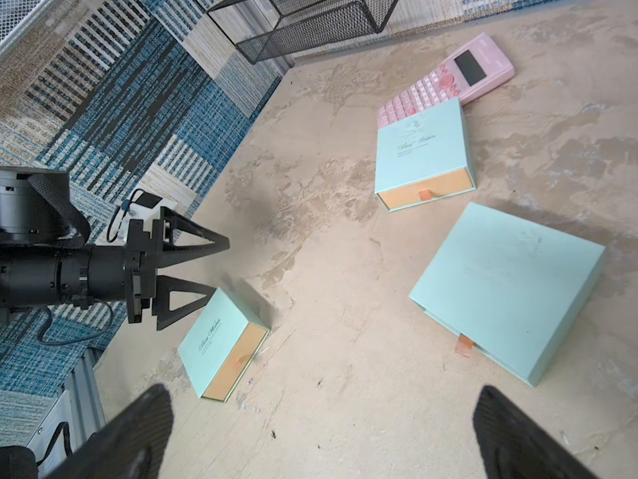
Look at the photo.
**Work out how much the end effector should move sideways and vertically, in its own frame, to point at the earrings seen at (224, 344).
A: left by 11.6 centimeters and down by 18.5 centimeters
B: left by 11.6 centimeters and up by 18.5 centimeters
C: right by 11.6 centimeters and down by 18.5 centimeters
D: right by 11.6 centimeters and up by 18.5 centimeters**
A

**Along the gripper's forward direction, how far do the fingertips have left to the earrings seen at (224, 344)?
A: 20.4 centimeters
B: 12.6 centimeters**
A

